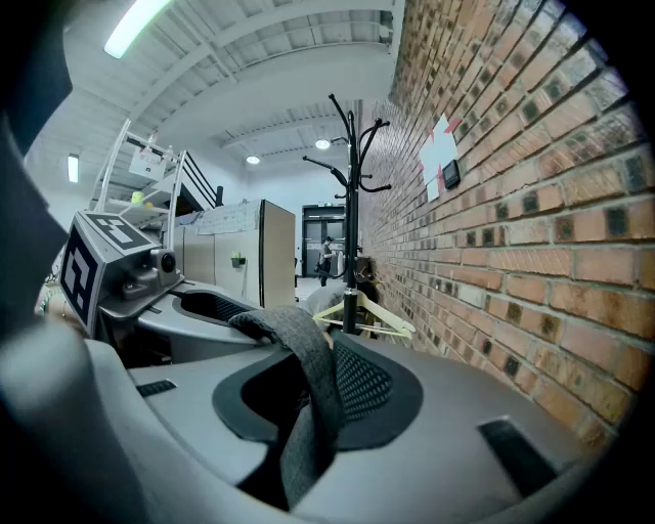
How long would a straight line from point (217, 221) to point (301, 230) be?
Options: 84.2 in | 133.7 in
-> 133.7 in
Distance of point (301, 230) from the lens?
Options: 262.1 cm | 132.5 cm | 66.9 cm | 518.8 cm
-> 518.8 cm
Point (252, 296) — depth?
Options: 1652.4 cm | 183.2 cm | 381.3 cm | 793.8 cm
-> 183.2 cm
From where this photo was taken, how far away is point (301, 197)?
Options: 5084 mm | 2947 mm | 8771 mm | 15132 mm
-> 5084 mm
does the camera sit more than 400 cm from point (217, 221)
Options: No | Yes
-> No
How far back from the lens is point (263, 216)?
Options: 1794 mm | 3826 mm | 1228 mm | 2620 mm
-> 1794 mm
